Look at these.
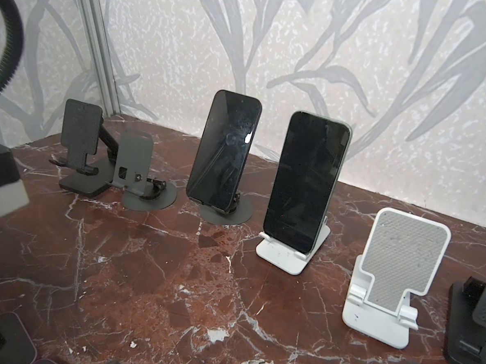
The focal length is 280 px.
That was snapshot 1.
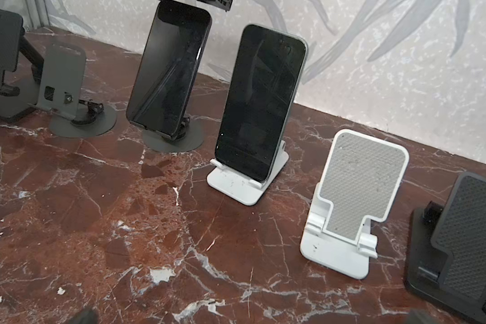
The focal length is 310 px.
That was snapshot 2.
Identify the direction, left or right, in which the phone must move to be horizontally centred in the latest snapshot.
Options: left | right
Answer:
right
